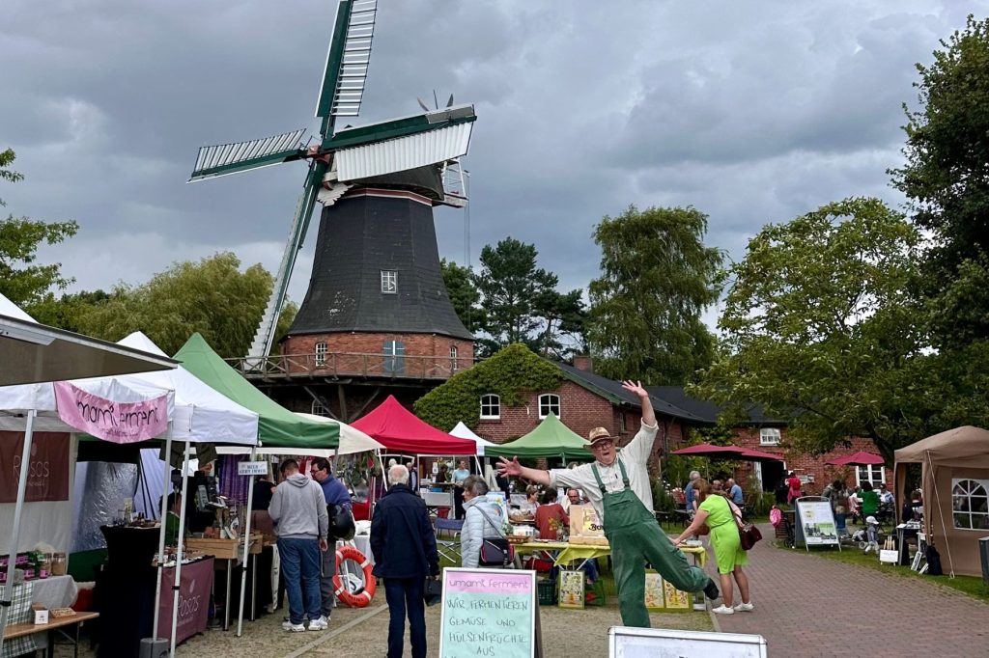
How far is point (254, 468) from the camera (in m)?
10.148
